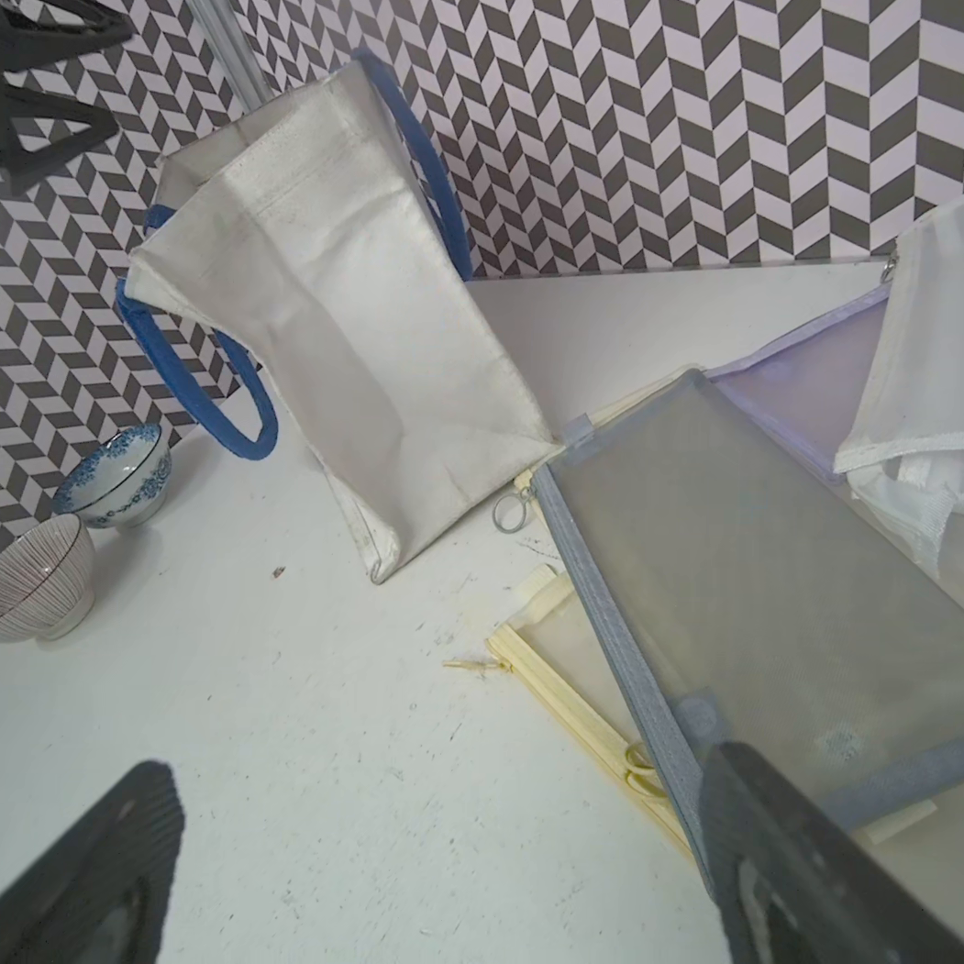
hmm, the canvas bag @ [298, 250]... left of my hand or right? The answer is left.
Does pointing the jaws straight at the canvas bag @ [298, 250] require an upward or a downward shift in the gripper camera image? It's up.
Given the gripper's current pointing direction, how far ahead of the fingertips is the canvas bag @ [298, 250], in m? The canvas bag @ [298, 250] is 0.268 meters ahead.
